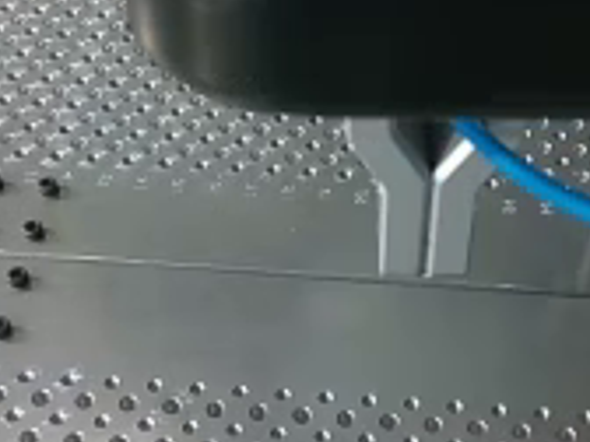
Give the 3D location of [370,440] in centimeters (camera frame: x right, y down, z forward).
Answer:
(3.4, 9.9, 48.4)

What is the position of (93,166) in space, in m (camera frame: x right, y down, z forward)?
(-0.110, -0.030, 0.591)

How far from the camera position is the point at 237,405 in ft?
1.619

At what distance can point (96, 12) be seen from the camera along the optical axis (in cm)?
67.5

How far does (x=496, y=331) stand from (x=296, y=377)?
0.100m

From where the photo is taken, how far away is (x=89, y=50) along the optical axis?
65.2 cm

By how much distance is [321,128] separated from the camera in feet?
1.994

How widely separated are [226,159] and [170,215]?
0.161 feet

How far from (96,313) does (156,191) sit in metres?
0.082

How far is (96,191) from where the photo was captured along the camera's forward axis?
22.76 inches

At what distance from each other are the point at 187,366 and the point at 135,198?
0.366 ft

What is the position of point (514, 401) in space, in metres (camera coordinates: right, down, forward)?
(0.102, 0.084, 0.492)

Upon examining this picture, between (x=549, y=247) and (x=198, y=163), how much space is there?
0.196 m

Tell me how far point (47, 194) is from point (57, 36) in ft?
0.428

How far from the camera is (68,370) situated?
50.7cm

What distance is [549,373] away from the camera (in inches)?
19.75

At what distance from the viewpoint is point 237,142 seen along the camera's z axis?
60.2 centimetres

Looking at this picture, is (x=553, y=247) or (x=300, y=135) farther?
(x=300, y=135)

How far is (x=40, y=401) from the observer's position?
19.72 inches
